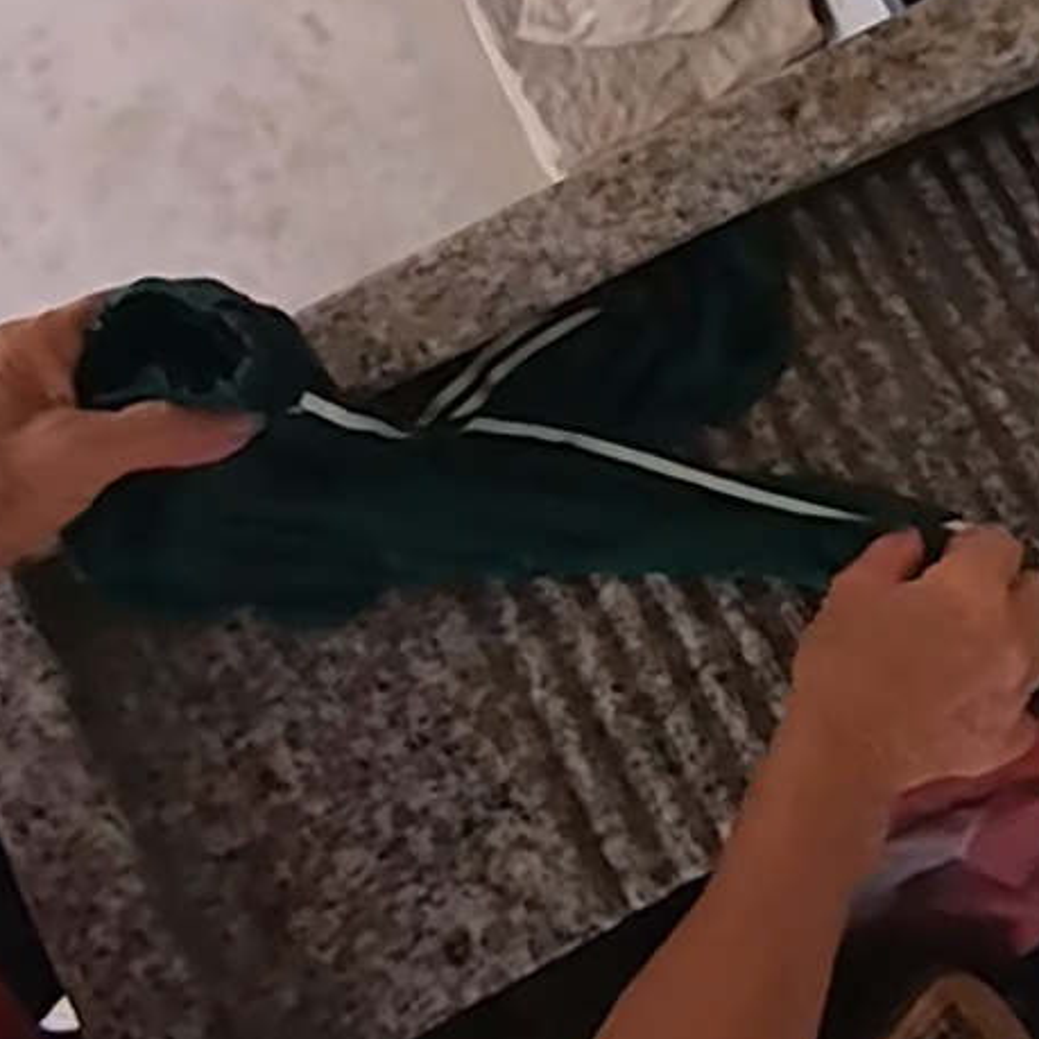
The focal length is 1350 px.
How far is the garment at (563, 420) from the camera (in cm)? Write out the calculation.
Edge pixels: (77, 569), (948, 514)
True span ~ 31.7 cm
Span in pixels = sqrt((948 - 77)**2 + (569 - 514)**2) = 873 px
Distance from the camera = focal length * true span / span in pixels = 1350 * 31.7 / 873 = 49.0 cm
